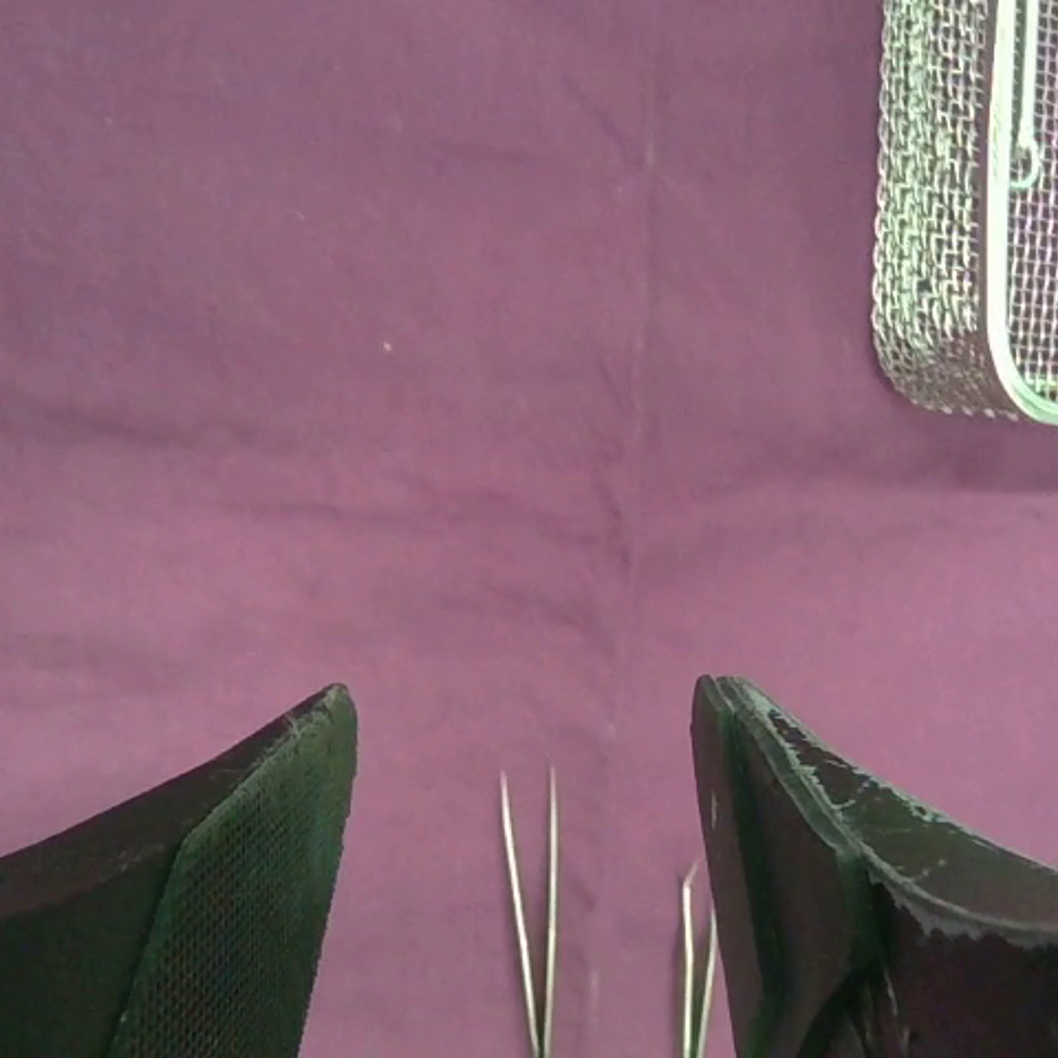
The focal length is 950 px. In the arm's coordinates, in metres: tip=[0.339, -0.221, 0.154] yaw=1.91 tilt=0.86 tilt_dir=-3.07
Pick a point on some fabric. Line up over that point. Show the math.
Fabric: at (254, 351)
Going straight down, the gripper lands at: (419, 606)
Offset right in the picture ≈ -0.046 m
Offset up in the picture ≈ 0.071 m
Picture right, in the arm's axes = (cos(yaw), sin(yaw)) = (cos(1.91), sin(1.91)) = (-0.333, 0.943)
Picture up, in the arm's axes = (-sin(yaw), cos(yaw)) = (-0.943, -0.333)
Move = offset right × picture right + offset up × picture up = -0.046 × (-0.333, 0.943) + 0.071 × (-0.943, -0.333) = (-0.052, -0.067) m
Target = tip + move = (0.339, -0.221) + (-0.052, -0.067) = (0.287, -0.288) m
Distance to move = √((-0.052)² + (-0.067)²) = 0.085 m
Lined up before moving (within 0.02 m)? 0.085 ≥ 0.02, so no
